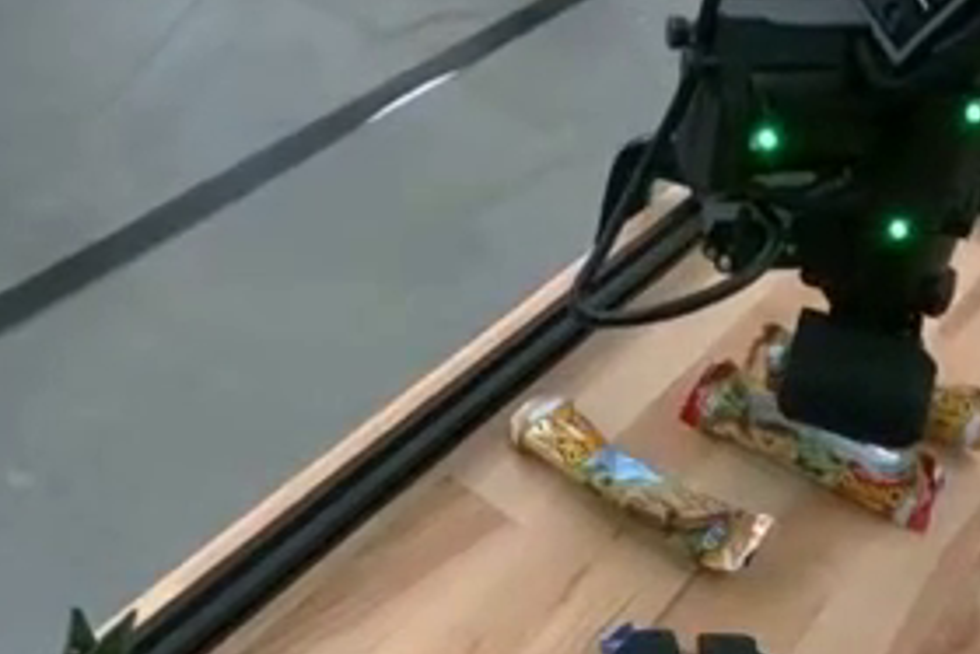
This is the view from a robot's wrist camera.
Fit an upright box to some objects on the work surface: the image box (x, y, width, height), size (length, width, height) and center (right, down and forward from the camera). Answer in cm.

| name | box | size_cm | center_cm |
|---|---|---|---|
| candy bar | [511, 399, 263, 175] | [13.0, 3.2, 2.2] | [6.5, 7.3, 52.1] |

